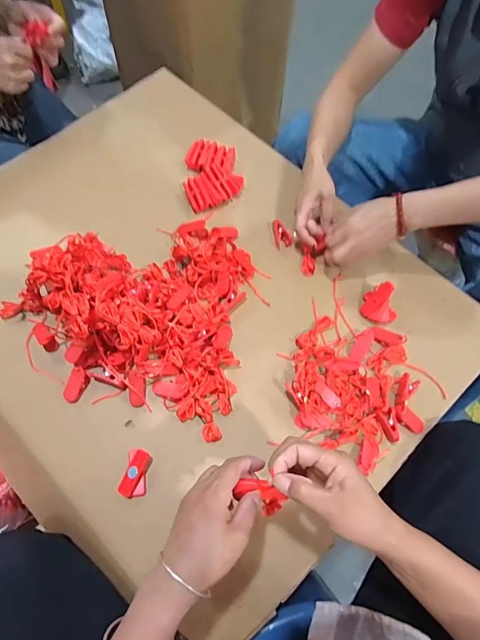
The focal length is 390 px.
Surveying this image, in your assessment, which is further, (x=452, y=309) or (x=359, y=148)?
(x=359, y=148)

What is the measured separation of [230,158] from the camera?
0.75 m

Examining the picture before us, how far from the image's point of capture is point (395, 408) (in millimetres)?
529

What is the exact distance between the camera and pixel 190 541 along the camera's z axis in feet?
1.01

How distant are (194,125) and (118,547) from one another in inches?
28.81

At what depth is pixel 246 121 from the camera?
1.14 meters

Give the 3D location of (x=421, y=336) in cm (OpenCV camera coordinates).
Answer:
(27.6, 2.9, 60.3)

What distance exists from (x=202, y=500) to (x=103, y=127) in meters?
0.71

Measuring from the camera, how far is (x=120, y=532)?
0.45 metres

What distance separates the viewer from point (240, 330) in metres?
0.59

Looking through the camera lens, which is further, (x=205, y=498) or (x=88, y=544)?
(x=88, y=544)

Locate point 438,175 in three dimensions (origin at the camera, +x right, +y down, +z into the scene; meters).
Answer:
(0.388, -0.275, 0.825)

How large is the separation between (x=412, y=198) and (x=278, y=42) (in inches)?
28.38

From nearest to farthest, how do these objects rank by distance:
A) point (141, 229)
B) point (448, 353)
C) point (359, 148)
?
point (448, 353) < point (141, 229) < point (359, 148)

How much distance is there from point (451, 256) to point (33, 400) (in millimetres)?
867

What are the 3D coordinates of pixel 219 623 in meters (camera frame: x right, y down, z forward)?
(-0.026, 0.371, 0.425)

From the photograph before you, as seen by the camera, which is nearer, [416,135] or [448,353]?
[448,353]

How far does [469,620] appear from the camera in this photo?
0.30 meters

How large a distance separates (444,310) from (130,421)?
1.633 ft

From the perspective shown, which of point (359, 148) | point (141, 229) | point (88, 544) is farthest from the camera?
point (359, 148)

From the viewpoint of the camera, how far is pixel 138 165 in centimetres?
73.8

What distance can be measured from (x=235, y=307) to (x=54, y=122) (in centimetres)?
61.5

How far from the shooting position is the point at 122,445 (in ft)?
1.65
